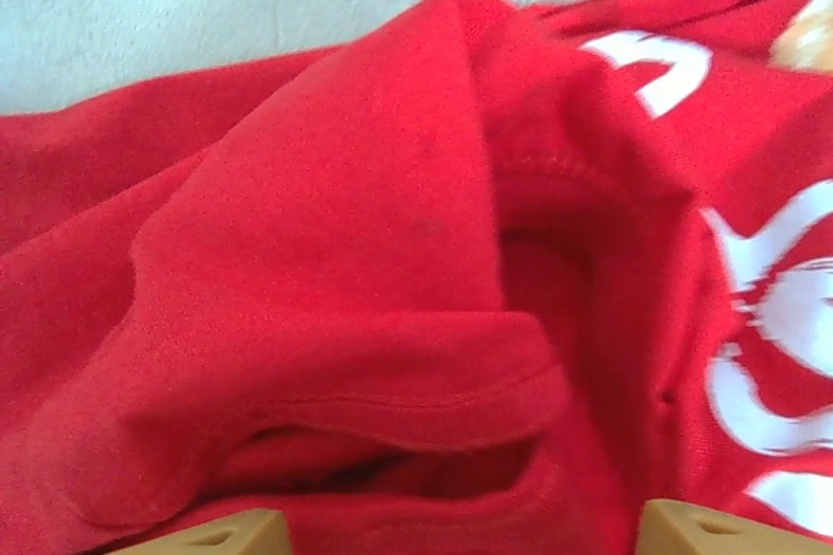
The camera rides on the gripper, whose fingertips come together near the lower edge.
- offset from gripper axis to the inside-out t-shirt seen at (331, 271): 0.021m to the left; 0.040m up.
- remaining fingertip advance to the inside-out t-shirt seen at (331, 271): 0.017m.
